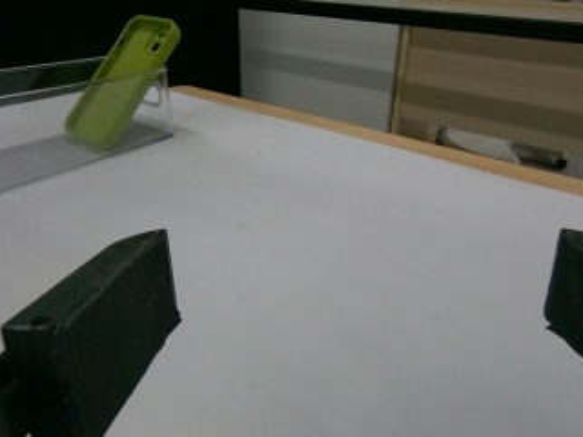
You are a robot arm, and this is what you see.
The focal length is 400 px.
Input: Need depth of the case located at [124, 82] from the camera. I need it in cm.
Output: I'd estimate 39.2 centimetres.
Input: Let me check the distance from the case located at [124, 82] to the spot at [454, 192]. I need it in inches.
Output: It's about 12.8 inches.
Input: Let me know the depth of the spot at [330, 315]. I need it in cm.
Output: Close to 22.0 centimetres.
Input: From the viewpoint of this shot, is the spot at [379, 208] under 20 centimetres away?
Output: Nope
